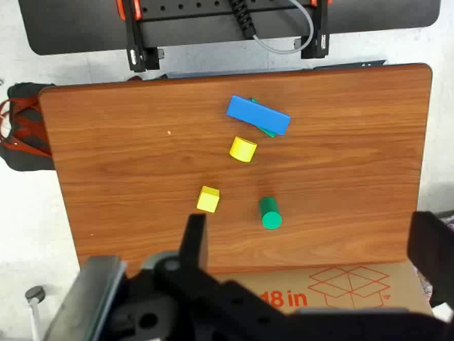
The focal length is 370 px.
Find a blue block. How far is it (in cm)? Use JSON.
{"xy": [258, 115], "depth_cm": 52.1}
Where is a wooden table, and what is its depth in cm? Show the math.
Location: (338, 168)
Edges: (60, 185), (421, 162)
Size in the image = √((421 − 60)² + (185 − 162)²) = 362 px
Real size ≈ 58.3 cm
Distance from the camera = focal length × real size ÷ size in the image = 370 × 58.3 ÷ 362 = 59.6 cm
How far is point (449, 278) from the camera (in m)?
0.132
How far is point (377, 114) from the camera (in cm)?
56.7
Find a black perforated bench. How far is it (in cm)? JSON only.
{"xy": [83, 31], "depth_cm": 55.7}
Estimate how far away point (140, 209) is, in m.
0.624
